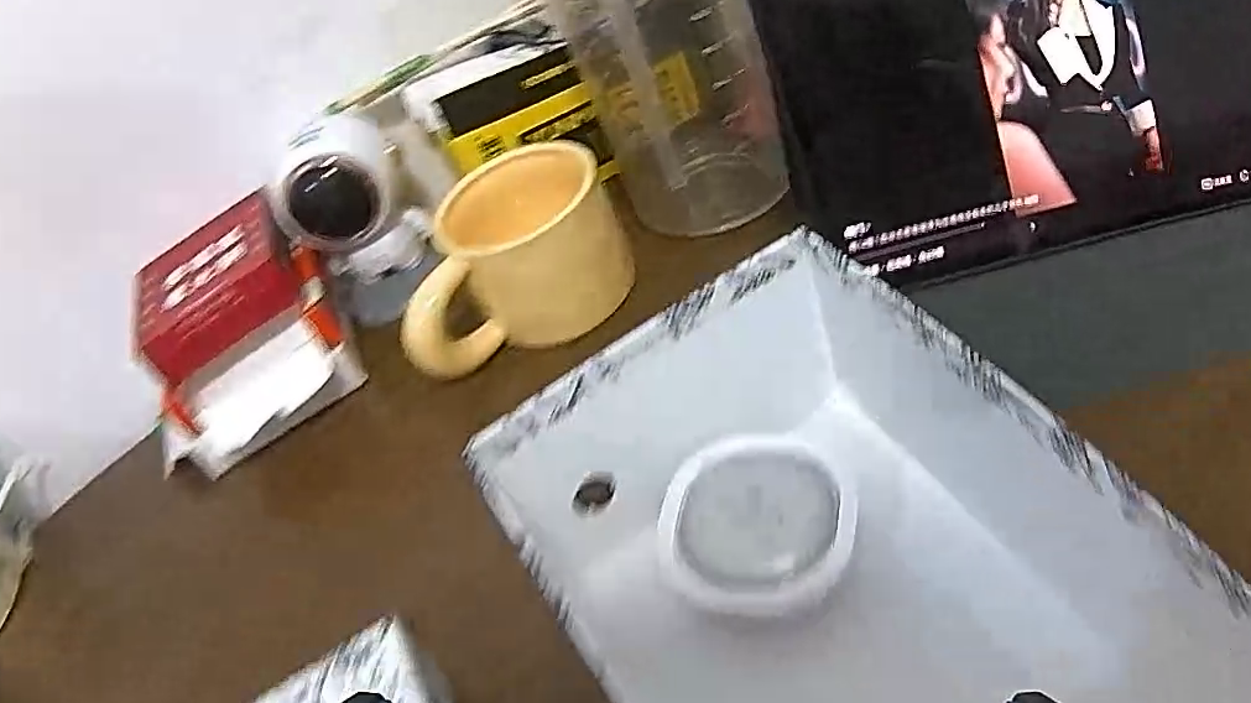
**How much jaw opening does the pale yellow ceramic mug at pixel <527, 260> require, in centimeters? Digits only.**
11.0

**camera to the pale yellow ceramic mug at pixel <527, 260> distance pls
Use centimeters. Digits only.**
45.5

